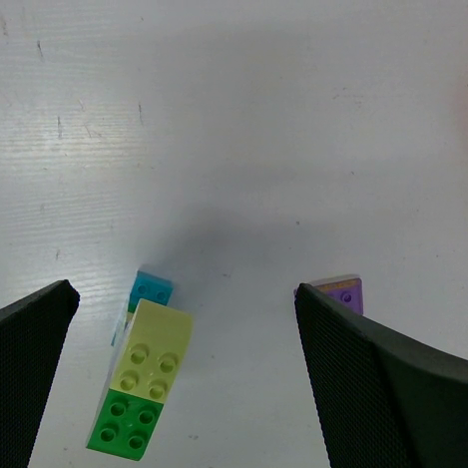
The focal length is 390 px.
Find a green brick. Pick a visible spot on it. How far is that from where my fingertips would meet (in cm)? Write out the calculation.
Where the fingertips would meet: at (182, 288), depth ≈ 14.9 cm
Green brick: at (127, 418), depth ≈ 21.0 cm
Forward = object depth - fingertip depth = 21.0 - 14.9 = 6.1 cm
Right of the fingertips ≈ -3.3 cm
Down from the fingertips ≈ 7.8 cm
Total distance = √(forward² + right² + down²) = √(6.1² + (-3.3)² + 7.8²) = 10.4 cm
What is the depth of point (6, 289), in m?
0.320
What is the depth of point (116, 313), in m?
0.335
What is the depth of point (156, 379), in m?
0.208
